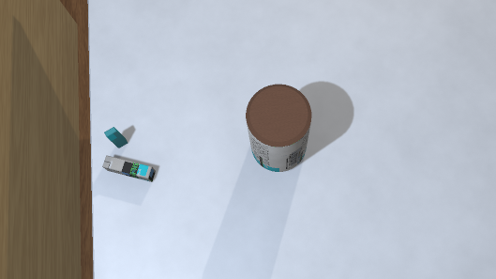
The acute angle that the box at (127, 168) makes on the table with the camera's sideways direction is 15 degrees.
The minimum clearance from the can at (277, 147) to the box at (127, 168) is 117 mm.
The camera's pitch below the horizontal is 74 degrees.
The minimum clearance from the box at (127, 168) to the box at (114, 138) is 15 mm.
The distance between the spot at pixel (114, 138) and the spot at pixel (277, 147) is 206 mm.
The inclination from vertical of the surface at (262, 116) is 90 degrees.
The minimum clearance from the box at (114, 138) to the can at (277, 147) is 150 mm.
